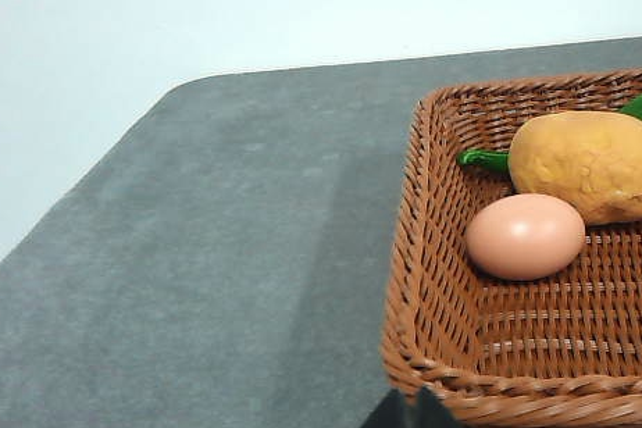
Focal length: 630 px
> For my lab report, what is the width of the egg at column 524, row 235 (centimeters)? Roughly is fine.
For the egg at column 524, row 235, the width is 6 cm.
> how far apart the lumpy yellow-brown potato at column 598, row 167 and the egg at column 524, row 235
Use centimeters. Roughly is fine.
The estimated distance from the egg at column 524, row 235 to the lumpy yellow-brown potato at column 598, row 167 is 6 cm.
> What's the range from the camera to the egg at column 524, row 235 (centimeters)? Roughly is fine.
Judging by eye, the egg at column 524, row 235 is 30 cm from the camera.
